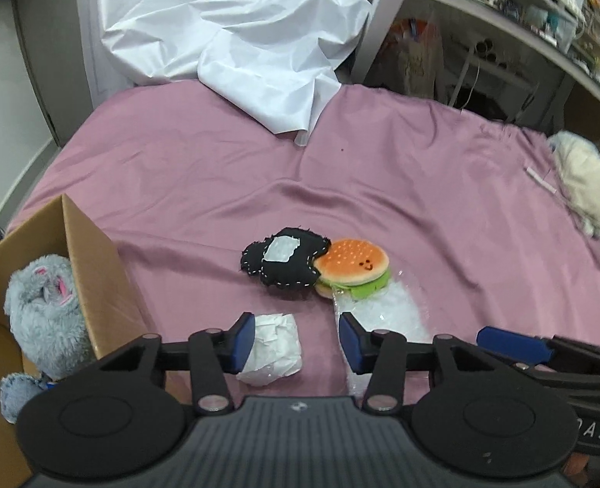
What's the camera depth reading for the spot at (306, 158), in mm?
Maybe 294 millimetres.
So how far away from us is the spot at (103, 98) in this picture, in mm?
About 522 millimetres from the camera.
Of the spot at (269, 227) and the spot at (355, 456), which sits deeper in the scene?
The spot at (269, 227) sits farther back.
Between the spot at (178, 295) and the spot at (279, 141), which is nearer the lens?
the spot at (178, 295)
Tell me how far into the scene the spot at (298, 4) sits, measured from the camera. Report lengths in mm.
The depth is 415 millimetres.
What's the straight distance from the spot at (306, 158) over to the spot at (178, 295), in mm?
Close to 186 millimetres.
